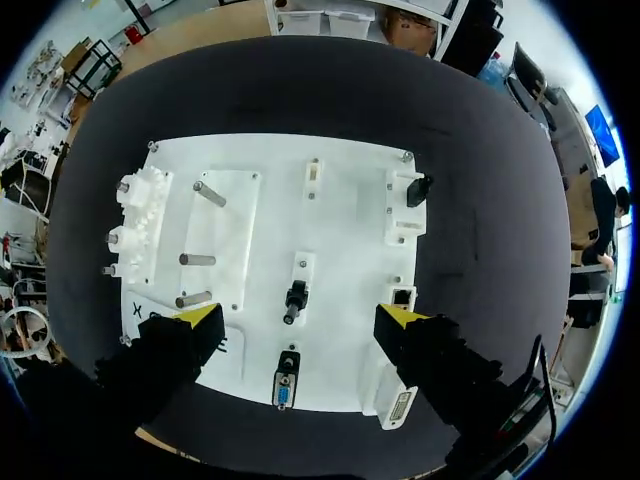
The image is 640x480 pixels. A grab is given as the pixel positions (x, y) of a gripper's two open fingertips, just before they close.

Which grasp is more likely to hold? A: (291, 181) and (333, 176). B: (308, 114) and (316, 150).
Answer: A

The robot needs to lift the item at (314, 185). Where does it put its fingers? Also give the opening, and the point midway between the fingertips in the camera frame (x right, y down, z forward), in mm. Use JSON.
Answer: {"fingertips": [[292, 180], [333, 179]], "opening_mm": 33, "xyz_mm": [4, -44, 172]}

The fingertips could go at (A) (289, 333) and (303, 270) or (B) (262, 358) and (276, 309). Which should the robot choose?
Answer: A

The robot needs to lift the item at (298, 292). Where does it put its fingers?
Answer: [[255, 280], [335, 318]]

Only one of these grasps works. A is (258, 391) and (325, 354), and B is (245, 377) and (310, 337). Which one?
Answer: A

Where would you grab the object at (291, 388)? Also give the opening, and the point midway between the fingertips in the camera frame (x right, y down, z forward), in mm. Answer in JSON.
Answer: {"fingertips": [[264, 368], [312, 376]], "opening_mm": 38, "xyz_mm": [-15, 108, 137]}

